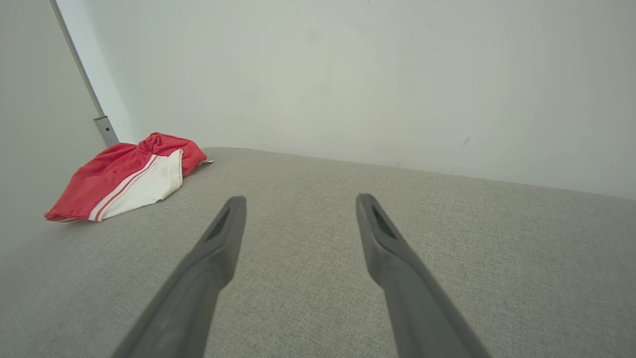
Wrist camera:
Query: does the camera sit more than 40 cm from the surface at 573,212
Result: no
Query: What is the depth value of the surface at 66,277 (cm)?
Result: 28.7 cm
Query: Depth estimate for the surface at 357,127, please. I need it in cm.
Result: 60.4 cm
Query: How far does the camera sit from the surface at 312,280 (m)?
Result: 0.237 m
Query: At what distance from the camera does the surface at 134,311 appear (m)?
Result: 0.236 m
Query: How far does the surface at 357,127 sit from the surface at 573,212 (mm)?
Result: 399 mm
